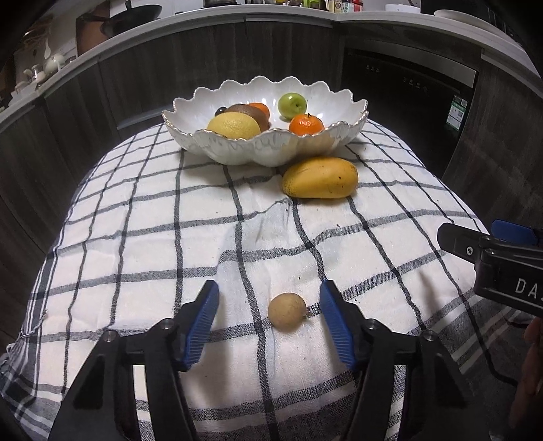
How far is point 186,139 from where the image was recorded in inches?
7.52

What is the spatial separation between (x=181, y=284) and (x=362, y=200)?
188 mm

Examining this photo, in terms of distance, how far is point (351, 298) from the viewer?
0.134 metres

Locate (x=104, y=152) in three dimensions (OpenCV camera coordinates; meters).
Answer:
(-0.767, -0.368, 0.693)

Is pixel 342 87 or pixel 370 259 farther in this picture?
pixel 342 87

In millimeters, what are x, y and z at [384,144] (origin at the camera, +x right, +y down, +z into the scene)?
(195, -148, 292)

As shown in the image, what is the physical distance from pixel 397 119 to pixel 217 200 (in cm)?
63.2

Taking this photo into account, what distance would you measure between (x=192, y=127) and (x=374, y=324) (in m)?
0.322

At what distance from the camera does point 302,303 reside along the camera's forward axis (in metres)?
0.116

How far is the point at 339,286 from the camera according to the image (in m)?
0.141

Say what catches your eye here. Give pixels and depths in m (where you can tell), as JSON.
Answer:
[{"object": "yellow mango", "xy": [320, 178], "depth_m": 0.180}, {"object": "kiwi", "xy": [246, 111]}, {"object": "white scalloped bowl", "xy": [264, 149], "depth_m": 0.177}, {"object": "checked cloth", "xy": [169, 238], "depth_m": 0.173}, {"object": "small brown round fruit", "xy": [287, 310], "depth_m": 0.111}, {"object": "green apple", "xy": [291, 105], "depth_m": 0.290}]

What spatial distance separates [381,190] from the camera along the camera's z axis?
212 millimetres

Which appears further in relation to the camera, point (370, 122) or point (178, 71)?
point (178, 71)

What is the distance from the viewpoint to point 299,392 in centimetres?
9.3

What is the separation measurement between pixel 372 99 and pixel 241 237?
28.96 inches

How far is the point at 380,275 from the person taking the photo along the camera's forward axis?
14.5cm

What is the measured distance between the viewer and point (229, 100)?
32.8 cm

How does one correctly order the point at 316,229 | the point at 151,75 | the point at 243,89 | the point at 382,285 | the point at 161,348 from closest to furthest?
the point at 161,348 < the point at 382,285 < the point at 316,229 < the point at 243,89 < the point at 151,75
